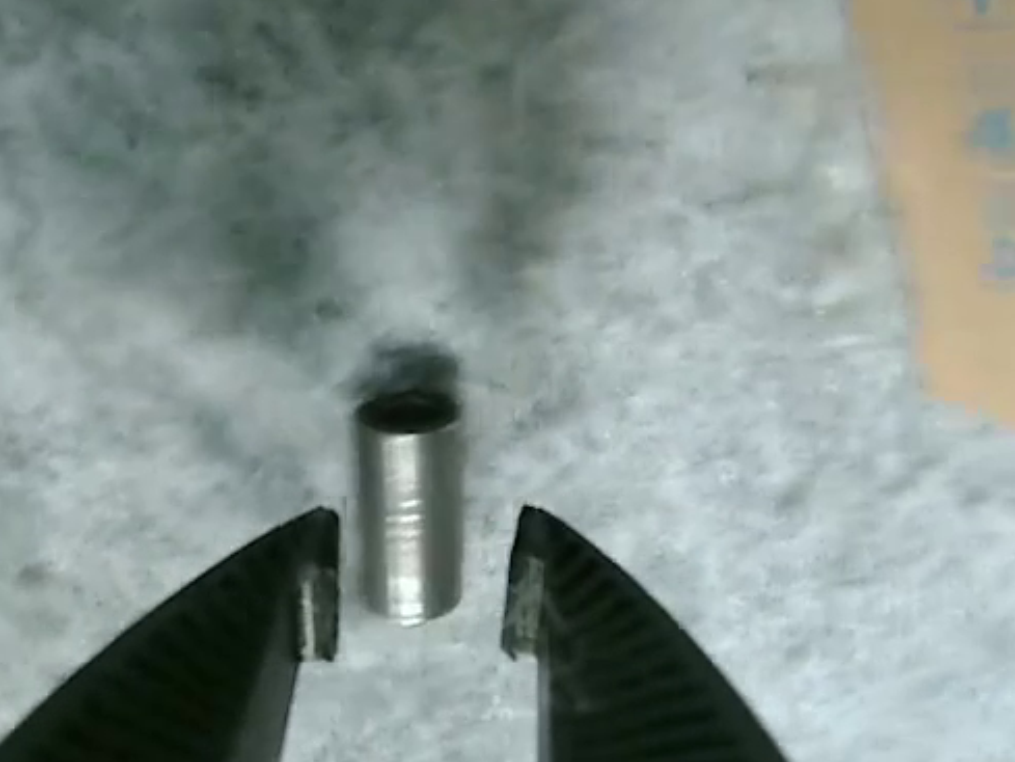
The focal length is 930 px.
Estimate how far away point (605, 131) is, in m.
0.15
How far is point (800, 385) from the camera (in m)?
0.18
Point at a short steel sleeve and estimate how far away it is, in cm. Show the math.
Pixel: (405, 499)
Edges: (405, 389), (405, 626)
Apparent size = 626 − 389 = 237 px
Real size ≈ 3.8 cm
Depth = focal length × real size / apparent size = 930 × 3.8 / 237 = 14.9 cm
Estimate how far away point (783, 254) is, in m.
0.17
